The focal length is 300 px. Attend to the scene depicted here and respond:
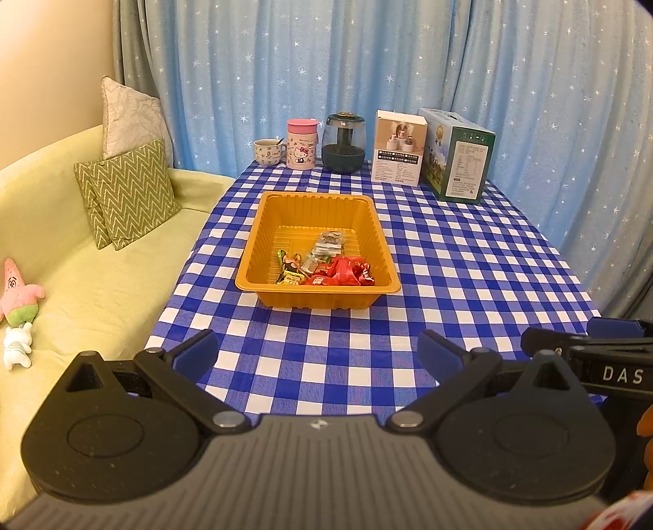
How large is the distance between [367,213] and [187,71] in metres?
1.13

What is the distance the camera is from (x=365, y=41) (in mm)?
833

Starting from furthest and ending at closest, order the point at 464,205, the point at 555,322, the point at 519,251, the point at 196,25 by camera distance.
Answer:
the point at 196,25, the point at 464,205, the point at 519,251, the point at 555,322

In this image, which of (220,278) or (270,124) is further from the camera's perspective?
(270,124)

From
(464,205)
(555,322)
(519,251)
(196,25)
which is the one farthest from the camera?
(196,25)

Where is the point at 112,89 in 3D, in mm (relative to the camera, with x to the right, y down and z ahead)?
(-918, -748, 969)

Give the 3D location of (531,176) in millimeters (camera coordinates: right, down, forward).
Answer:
(791, -301, 901)

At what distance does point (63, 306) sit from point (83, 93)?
3.383 ft

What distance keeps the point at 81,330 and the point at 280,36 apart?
121.9 cm

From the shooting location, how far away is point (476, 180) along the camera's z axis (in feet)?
2.28

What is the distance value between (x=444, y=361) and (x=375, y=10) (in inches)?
43.01

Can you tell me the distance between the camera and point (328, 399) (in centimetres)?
32.3

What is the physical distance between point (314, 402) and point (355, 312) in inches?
6.10

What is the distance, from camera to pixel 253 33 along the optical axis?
910 millimetres

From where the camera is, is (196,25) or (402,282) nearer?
(402,282)

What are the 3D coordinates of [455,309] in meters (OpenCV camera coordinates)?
(0.217, 0.082, 0.443)

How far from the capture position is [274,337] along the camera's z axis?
39.1 cm

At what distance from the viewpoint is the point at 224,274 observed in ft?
1.59

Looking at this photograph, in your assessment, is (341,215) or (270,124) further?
(270,124)

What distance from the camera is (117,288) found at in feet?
2.89

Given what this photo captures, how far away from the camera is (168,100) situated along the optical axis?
1.18 meters

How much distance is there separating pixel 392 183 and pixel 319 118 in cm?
44.0

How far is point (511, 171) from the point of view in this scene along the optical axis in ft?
3.05
